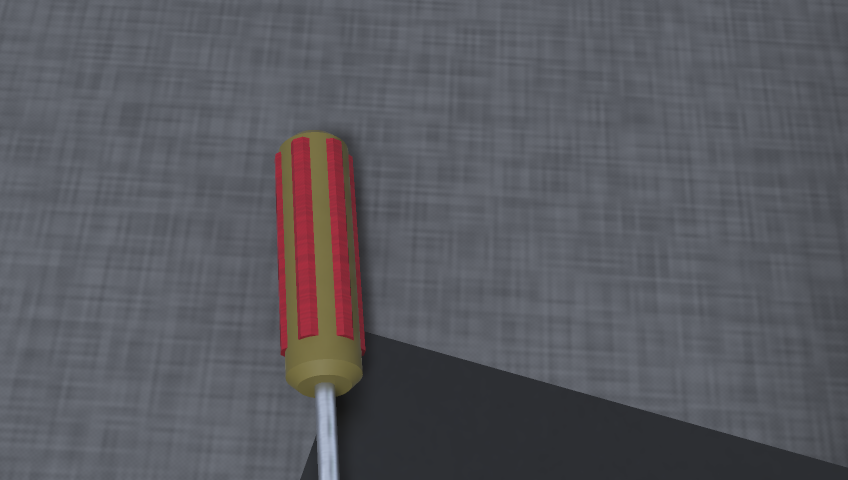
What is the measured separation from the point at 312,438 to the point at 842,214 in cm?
17.3

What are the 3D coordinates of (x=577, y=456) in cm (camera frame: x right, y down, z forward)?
(4.1, 5.8, 35.8)

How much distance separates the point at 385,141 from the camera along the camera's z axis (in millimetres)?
409

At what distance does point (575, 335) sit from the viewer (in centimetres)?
37.8

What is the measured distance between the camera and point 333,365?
34.7 centimetres

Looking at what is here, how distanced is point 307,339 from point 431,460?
46mm

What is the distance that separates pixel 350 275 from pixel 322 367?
1.18 inches

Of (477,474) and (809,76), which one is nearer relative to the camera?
(477,474)

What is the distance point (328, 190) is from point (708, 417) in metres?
0.122

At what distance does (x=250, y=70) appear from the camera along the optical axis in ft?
1.381

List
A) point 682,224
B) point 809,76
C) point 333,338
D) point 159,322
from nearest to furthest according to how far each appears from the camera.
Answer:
point 333,338, point 159,322, point 682,224, point 809,76

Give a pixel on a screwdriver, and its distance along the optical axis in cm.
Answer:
[319,279], 35.8 cm

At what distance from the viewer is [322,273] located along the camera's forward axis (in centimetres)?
35.9

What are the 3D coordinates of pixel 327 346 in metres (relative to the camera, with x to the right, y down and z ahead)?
(-0.025, 0.028, 0.348)

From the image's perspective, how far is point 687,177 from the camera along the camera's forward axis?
40.8 centimetres

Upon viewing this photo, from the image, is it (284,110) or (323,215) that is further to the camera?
(284,110)

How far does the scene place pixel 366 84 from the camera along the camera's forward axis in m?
0.420

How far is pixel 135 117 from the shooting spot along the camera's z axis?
409 millimetres
